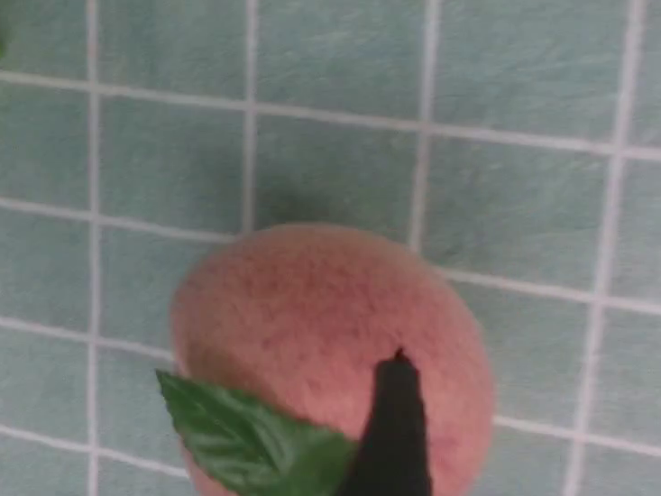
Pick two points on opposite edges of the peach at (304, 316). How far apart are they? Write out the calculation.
Physical size ≈ 7.7 cm
Opposite edges: (203, 261), (491, 419)
Apparent size = √((491 - 203)² + (419 - 261)²) = 328 px
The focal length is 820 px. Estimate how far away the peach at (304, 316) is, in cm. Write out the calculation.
Depth = focal length · physical size / apparent size = 820 · 7.7 / 328 = 19.2 cm
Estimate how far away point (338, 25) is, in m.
0.217
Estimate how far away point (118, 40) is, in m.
0.232
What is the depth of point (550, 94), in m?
0.207
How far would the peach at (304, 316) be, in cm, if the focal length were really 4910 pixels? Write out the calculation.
Depth = focal length · physical size / apparent size = 4910 · 7.7 / 328 = 115.3 cm
